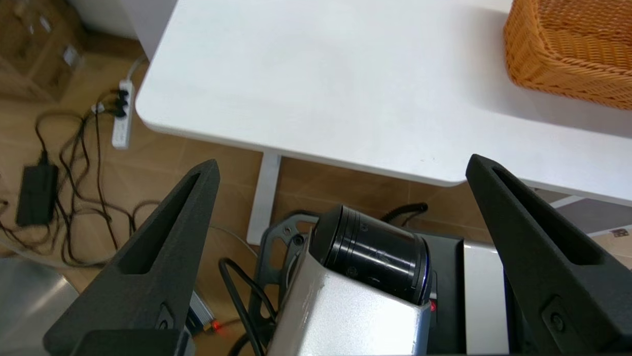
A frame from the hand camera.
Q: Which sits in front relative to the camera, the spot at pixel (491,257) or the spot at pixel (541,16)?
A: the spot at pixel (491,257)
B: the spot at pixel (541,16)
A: A
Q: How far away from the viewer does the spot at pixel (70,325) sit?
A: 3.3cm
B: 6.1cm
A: B
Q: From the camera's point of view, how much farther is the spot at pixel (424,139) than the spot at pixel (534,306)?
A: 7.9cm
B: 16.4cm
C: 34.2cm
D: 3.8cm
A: C
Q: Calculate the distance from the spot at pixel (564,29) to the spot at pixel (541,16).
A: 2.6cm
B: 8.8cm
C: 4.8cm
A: C
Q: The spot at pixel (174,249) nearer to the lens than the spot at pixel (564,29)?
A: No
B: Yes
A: B
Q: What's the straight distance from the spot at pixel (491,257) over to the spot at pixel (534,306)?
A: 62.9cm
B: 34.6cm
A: B
